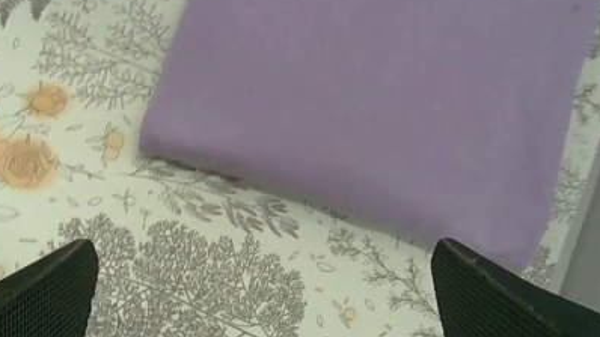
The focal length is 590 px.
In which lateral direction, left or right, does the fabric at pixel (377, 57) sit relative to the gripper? Confirmed: right.
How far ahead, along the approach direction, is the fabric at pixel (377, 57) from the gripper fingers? That'd be 20.7 centimetres.
